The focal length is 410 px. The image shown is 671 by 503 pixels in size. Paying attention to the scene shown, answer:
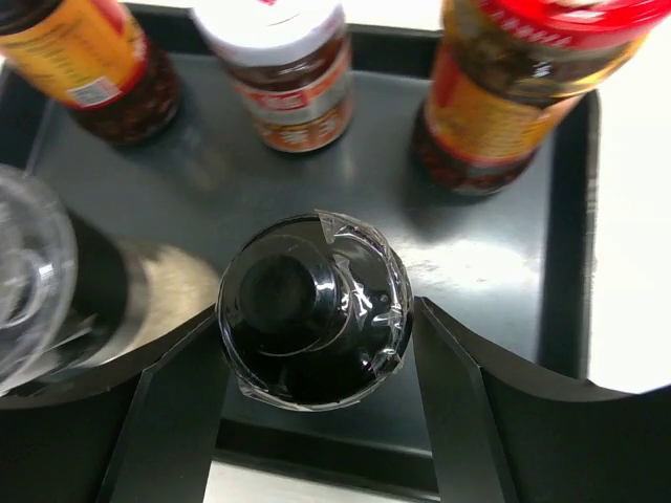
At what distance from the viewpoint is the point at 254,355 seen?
0.342 feet

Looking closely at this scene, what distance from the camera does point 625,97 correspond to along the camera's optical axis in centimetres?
23.9

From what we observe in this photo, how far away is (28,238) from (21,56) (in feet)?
0.409

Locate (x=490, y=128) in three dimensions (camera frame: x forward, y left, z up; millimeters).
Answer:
(160, -60, 49)

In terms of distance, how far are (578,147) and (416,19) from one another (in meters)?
0.127

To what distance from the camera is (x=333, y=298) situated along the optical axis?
0.100 metres

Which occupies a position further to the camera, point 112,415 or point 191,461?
point 191,461

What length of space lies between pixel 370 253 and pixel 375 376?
35 millimetres

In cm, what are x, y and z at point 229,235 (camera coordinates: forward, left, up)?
(23.8, 6.2, 1.1)

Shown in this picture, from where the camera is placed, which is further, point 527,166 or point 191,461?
point 527,166

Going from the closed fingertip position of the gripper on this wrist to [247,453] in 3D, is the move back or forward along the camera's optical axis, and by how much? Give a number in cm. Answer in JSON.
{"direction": "forward", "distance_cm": 4.9}

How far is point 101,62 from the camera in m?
0.190

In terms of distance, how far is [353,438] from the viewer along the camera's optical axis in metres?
0.212

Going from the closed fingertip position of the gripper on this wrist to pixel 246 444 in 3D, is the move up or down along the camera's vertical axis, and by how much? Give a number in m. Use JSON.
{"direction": "down", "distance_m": 0.076}

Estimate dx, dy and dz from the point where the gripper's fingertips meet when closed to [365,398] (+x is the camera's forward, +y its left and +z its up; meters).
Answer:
(0.066, -0.020, -0.056)

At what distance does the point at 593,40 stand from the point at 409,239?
136mm

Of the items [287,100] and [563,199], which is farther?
[563,199]

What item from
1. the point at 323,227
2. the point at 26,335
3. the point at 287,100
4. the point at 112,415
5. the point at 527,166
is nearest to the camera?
the point at 112,415

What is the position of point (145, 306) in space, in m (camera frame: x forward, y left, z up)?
(0.150, 0.070, -0.019)

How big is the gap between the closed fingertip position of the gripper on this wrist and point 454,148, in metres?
0.098

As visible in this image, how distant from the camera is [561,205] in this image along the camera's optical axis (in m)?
0.222

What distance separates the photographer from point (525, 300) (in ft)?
0.721

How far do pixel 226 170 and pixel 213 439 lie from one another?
16.7 cm

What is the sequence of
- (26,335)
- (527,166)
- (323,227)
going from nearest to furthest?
(26,335)
(323,227)
(527,166)

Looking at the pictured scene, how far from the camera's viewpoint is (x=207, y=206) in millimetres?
242

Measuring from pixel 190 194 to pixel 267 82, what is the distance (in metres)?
0.100

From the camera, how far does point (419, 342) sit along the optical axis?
13.3 cm
